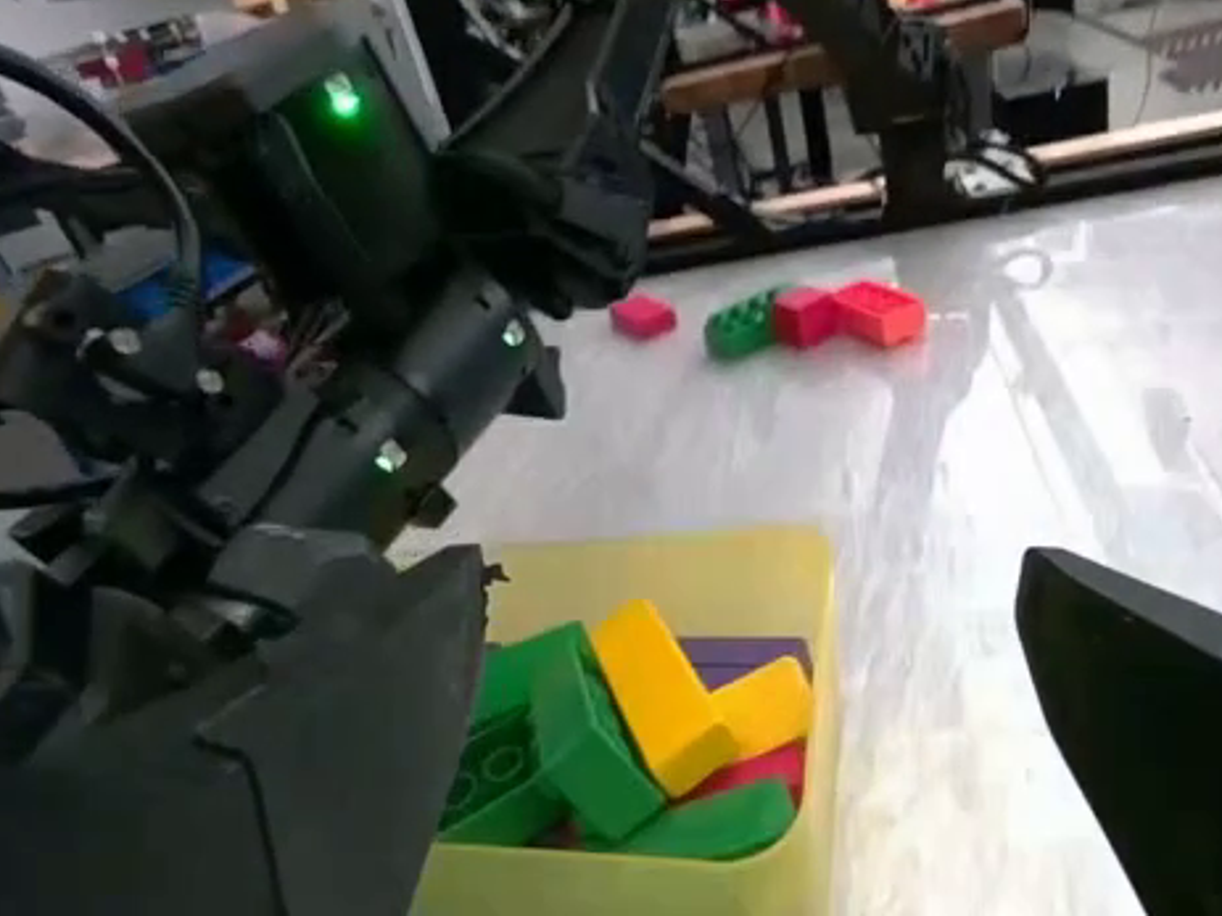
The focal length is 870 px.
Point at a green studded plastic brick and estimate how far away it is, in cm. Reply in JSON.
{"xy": [737, 326], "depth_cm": 59.7}
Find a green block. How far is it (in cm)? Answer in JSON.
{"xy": [584, 753], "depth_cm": 23.8}
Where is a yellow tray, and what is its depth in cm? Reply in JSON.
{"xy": [737, 584], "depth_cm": 30.6}
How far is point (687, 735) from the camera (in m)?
0.25
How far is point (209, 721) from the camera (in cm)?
6.4
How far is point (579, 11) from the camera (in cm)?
29.9
